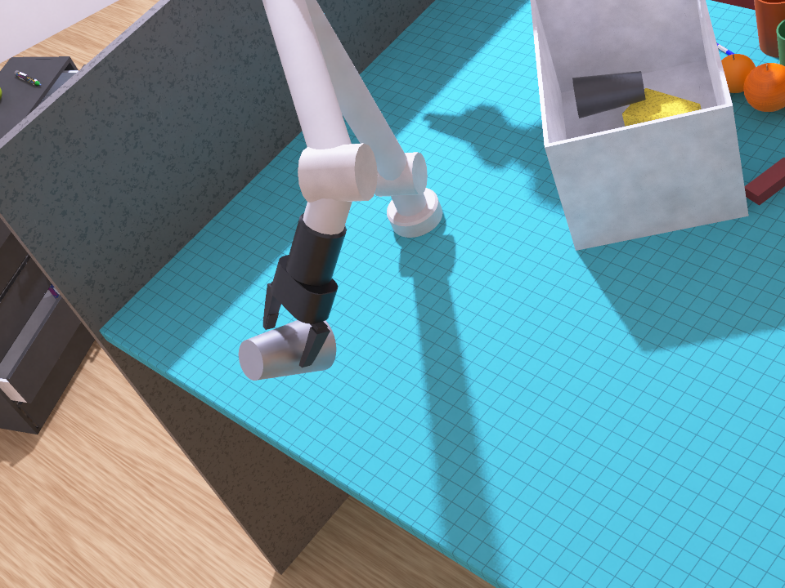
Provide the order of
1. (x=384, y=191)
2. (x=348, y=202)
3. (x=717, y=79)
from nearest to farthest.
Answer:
(x=348, y=202) → (x=717, y=79) → (x=384, y=191)

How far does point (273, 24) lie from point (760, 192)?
30.51 inches

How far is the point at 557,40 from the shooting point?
2.05 meters

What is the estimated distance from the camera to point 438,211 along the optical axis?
200.9 centimetres

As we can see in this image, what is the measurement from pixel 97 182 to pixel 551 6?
31.16 inches

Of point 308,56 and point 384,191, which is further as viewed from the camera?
point 384,191

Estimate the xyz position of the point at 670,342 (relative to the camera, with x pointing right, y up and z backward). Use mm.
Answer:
(389, -68, -1721)

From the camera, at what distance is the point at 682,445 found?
5.276 feet

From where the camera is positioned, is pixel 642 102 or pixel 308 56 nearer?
pixel 308 56

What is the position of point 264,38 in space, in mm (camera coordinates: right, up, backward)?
(-224, 447, -2151)

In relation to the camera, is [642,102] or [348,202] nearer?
[348,202]

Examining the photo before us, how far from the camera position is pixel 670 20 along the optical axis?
2017 millimetres

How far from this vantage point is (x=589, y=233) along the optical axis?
185.9cm

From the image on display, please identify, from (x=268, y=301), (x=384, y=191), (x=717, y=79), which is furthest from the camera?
(x=384, y=191)

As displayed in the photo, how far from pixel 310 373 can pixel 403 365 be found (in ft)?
0.50

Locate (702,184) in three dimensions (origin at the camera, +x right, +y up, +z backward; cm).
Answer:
(44.9, 15.8, -178.1)

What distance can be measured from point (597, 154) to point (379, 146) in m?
0.33

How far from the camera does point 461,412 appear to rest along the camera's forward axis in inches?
69.06

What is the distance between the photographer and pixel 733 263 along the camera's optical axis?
5.830 feet

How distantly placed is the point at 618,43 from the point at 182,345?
880 mm

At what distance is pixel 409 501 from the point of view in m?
1.68

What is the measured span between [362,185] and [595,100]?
0.68 metres

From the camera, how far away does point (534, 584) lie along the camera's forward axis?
5.067ft
